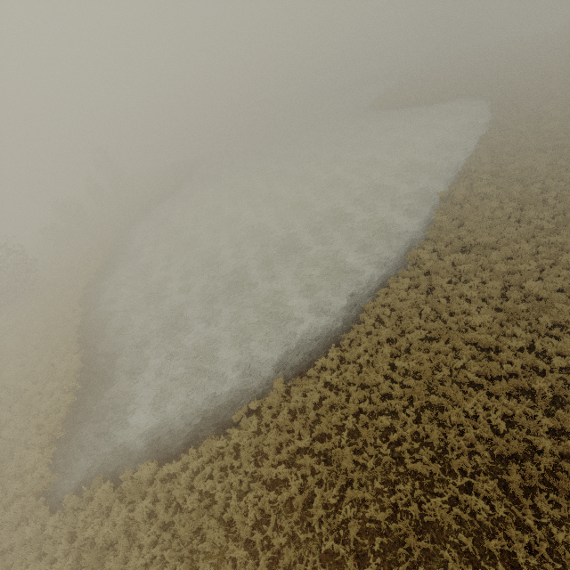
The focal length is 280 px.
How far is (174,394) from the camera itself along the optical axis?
48.0 ft

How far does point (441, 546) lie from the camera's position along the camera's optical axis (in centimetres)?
781

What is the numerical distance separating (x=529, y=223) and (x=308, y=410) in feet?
53.6

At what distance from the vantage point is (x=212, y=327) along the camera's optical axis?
58.4 ft

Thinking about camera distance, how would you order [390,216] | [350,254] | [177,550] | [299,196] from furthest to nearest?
[299,196]
[390,216]
[350,254]
[177,550]

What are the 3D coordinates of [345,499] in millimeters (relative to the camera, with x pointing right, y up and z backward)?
(1849, -6588, -8766)

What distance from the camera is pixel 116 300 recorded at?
77.7 feet

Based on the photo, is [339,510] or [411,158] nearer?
[339,510]

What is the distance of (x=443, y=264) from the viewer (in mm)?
15273

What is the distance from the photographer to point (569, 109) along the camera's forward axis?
25.5 metres

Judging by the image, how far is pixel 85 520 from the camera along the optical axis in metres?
10.7

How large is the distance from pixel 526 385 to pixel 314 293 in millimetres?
10507

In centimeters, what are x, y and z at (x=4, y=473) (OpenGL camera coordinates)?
(-1343, -900, -1362)

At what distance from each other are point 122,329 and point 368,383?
56.4ft

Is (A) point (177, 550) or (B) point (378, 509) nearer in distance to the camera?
(B) point (378, 509)

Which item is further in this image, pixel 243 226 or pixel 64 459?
pixel 243 226

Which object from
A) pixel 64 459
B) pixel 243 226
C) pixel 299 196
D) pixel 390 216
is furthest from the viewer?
pixel 299 196

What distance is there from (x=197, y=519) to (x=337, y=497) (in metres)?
4.86

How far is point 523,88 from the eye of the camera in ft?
109

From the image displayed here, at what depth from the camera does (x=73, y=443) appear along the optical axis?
45.8 feet

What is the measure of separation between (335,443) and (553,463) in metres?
6.44
